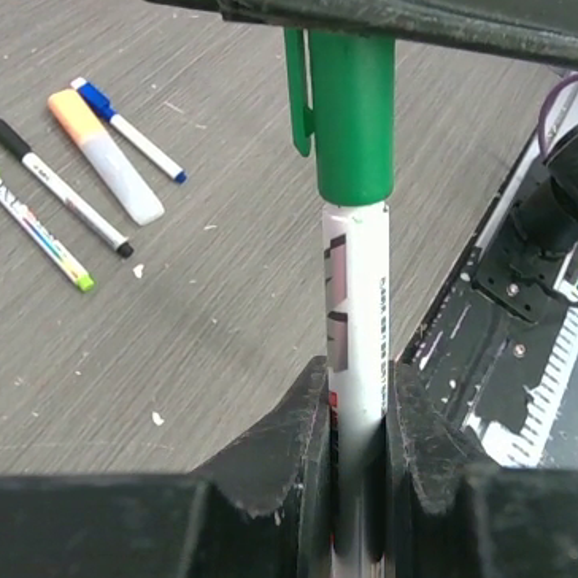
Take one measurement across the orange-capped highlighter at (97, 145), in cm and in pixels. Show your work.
True size ≈ 11.8 cm
Endpoints: (58, 93), (153, 219)
Size in the image = √((153 - 58)² + (219 - 93)²) = 158 px
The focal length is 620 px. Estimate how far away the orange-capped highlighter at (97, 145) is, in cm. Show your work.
Distance = focal length × true size / size in the image = 620 × 11.8 / 158 = 46.3 cm
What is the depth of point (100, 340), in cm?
40.4
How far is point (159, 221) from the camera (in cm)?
45.6
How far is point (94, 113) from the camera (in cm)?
47.1
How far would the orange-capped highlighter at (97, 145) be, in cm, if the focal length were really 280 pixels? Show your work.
Distance = focal length × true size / size in the image = 280 × 11.8 / 158 = 20.9 cm
